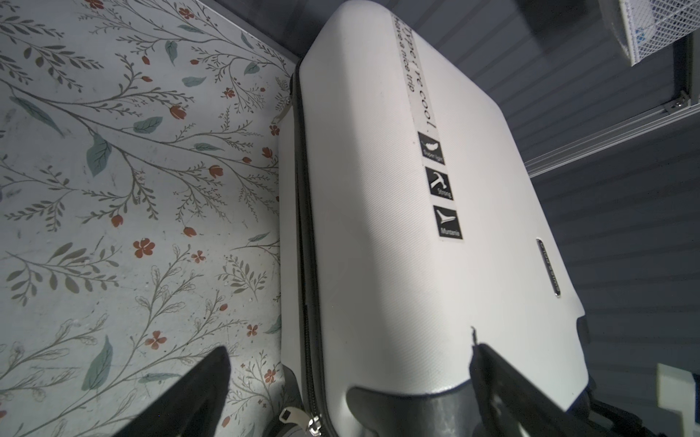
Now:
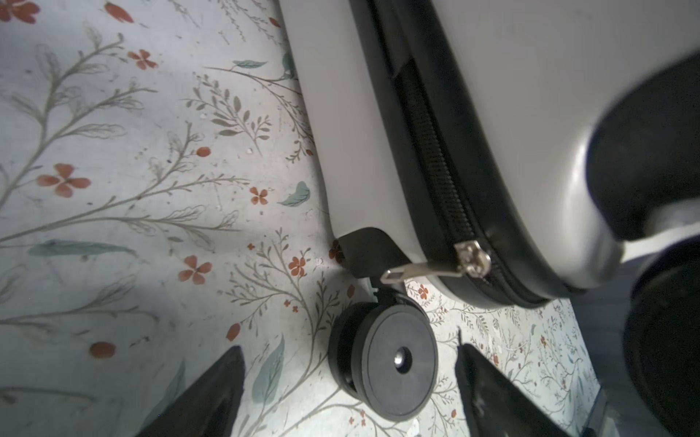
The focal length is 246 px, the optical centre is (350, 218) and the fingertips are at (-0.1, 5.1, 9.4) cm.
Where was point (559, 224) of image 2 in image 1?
[341, 430]
